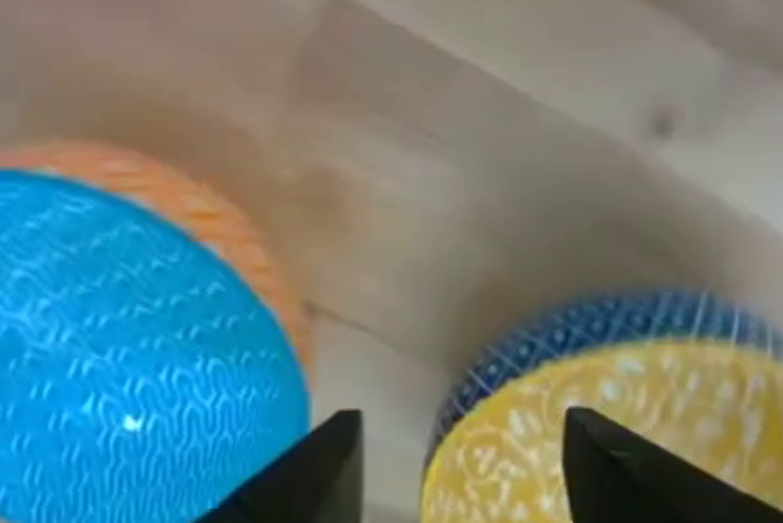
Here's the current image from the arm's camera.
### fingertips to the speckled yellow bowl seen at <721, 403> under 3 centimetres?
Nope.

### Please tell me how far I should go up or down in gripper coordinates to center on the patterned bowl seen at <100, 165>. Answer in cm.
3.8 centimetres up.

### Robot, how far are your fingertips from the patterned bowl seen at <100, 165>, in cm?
10.2 centimetres.

